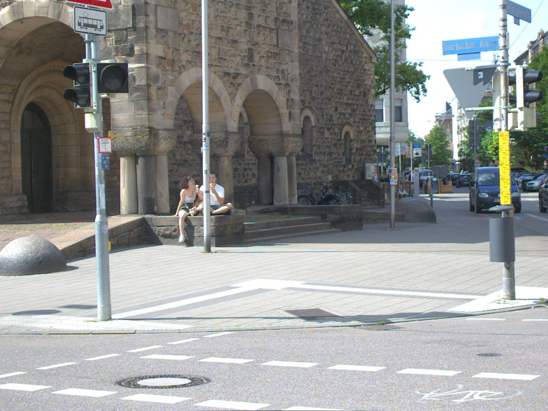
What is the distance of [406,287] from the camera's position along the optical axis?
679 inches

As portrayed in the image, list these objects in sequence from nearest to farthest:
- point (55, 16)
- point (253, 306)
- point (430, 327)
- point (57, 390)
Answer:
point (57, 390)
point (430, 327)
point (253, 306)
point (55, 16)

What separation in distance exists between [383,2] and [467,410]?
66853 mm

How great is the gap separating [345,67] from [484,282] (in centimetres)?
3403

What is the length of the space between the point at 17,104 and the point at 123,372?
20.1m

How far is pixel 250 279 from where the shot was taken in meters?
18.3

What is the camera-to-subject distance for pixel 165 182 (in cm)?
2567

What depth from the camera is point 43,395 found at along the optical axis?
9.01 meters

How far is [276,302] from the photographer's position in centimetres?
1577

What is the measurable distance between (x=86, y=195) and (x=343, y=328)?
1962cm

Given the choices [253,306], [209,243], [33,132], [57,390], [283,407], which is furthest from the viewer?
[33,132]

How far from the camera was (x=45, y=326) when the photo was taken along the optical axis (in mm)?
13892

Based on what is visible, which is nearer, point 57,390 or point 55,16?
point 57,390

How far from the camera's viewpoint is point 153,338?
1263cm

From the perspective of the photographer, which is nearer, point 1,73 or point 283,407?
point 283,407

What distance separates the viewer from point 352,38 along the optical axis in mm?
51774

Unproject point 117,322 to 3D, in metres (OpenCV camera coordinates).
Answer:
(-1.88, 1.39, 14.14)

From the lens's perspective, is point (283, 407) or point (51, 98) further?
point (51, 98)

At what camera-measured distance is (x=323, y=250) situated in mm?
22736

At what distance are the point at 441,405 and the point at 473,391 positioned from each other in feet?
2.16

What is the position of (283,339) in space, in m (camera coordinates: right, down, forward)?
(0.10, 1.41, 12.37)

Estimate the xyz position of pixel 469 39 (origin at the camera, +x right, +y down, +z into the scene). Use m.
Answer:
(2.74, -2.30, 16.41)

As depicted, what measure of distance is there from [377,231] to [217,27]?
26.0 ft
